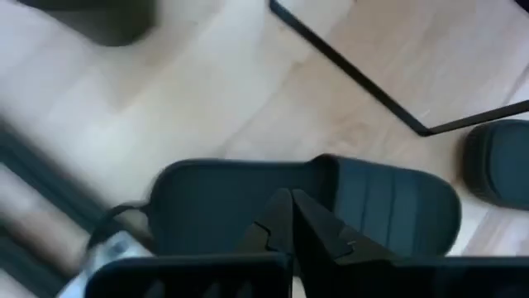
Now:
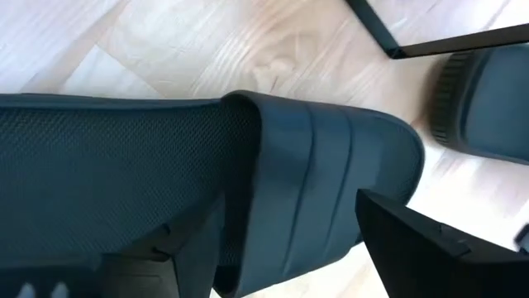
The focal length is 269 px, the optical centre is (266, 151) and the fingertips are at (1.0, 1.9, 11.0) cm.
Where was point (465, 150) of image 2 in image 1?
[502, 202]
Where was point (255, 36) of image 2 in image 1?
[327, 127]
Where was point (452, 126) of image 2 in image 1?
[481, 179]
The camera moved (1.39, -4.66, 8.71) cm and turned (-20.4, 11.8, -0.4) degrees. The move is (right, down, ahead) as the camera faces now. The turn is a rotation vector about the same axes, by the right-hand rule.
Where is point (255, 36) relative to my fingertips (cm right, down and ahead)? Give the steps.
Same point in image 1: (327, 127)
Lens distortion: small
With the camera's turn undone = (327, 127) rotated by (20.4, -11.8, 0.4) degrees = (274, 25)
Parallax in x = 274 − 255 = 19 px
Pixels from centre = 274 − 266 = 8 px
Depth = (focal length × move right − pixels from centre × move ahead) / parallax = (269 × 1.39 − 8 × 8.71) / 19 = (373.91 − 69.68) / 19 = 304.23 / 19 = 16.0 cm
Right of the camera = (x − centre x) × depth / focal length = (255 − 266) × 16.0 / 269 = -0.7 cm
Down from the camera = (y − centre y) × depth / focal length = (36 − 151) × 16.0 / 269 = -6.8 cm
From the fingertips = (right, down, depth) − fingertips = (-0.7, -6.8, 16.0) − (1.0, 1.9, 11.0) = (-1.7, -8.7, 5.0) cm
Is that point where the fingertips would close? no
